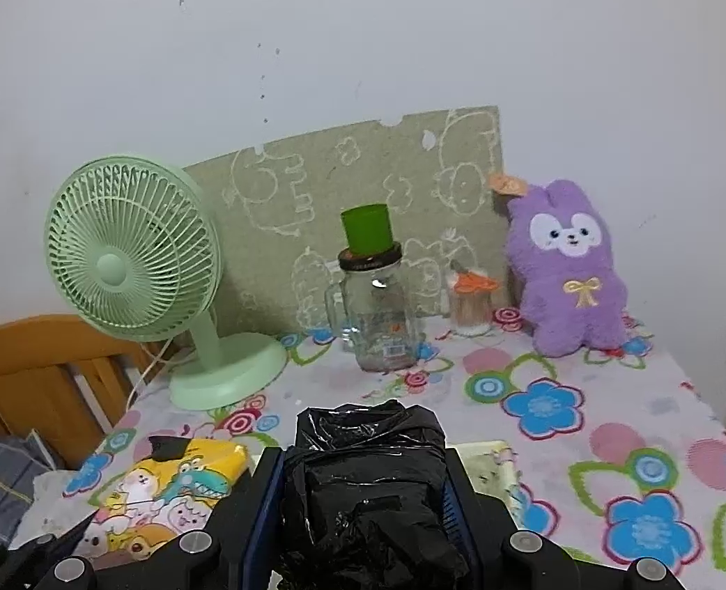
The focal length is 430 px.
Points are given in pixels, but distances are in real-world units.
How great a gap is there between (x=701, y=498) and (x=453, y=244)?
43.8 centimetres

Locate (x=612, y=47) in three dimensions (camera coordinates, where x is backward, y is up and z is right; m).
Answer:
(-0.441, 0.350, 0.334)

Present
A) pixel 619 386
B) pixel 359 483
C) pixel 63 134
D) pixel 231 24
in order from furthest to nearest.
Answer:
pixel 63 134
pixel 231 24
pixel 619 386
pixel 359 483

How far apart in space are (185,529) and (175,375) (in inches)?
19.52

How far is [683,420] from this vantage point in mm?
310

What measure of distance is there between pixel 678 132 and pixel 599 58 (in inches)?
6.28

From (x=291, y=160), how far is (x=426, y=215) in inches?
7.74

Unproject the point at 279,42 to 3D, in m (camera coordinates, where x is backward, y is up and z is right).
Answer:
(-0.496, 0.342, -0.108)

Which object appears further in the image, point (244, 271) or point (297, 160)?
point (244, 271)

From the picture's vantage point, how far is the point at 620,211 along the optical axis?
527mm

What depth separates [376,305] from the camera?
0.47 m

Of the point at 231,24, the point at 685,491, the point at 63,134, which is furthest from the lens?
the point at 63,134

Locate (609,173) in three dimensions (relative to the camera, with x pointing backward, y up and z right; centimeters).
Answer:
(-50.9, 17.9, 33.8)

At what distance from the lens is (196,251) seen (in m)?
0.41

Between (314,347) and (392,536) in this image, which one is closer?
(392,536)

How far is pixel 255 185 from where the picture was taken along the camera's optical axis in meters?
0.58

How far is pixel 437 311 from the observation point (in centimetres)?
61.6

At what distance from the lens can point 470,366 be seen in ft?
1.56

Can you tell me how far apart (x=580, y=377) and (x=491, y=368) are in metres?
0.10

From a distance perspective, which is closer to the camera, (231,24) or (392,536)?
(392,536)

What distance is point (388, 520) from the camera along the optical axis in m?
0.07

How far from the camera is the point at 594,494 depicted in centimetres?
26.9

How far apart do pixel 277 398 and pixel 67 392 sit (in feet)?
1.92
